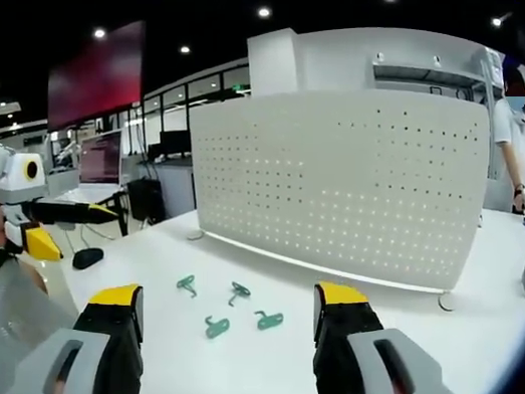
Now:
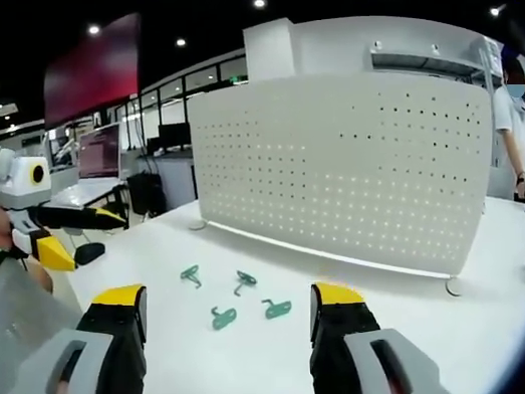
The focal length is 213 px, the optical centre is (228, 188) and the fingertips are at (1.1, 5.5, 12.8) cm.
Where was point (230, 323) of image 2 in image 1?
[223, 333]
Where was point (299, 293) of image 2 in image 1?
[291, 306]
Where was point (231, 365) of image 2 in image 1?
[223, 373]
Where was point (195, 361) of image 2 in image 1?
[189, 368]
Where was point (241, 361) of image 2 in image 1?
[233, 370]
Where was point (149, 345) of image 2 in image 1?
[145, 346]
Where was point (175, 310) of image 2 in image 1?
[170, 317]
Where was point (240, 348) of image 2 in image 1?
[232, 357]
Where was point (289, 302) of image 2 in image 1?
[281, 313]
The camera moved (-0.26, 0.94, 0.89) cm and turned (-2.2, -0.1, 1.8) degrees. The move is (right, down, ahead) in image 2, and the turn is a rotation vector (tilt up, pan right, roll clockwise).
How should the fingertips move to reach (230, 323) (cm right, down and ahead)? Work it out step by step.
In image 1: (223, 333)
Lens distortion: too large to triangulate
Depth by eye ~ 27.8 cm
Right of the camera ~ 0.2 cm
Down from the camera ~ 20.6 cm
From the fingertips = (right, down, depth) - fingertips = (0.2, 20.6, 27.8) - (1.1, 5.5, 12.8) = (-0.9, 15.1, 15.0) cm
Between the fingers? no
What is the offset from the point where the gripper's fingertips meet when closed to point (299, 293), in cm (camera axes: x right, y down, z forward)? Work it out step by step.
In image 1: (291, 306)
Lens distortion: too large to triangulate
Depth by eye ~ 32.3 cm
Right of the camera ~ 12.4 cm
Down from the camera ~ 18.4 cm
From the fingertips = (right, down, depth) - fingertips = (12.4, 18.4, 32.3) - (1.1, 5.5, 12.8) = (11.3, 12.9, 19.5) cm
Between the fingers? no
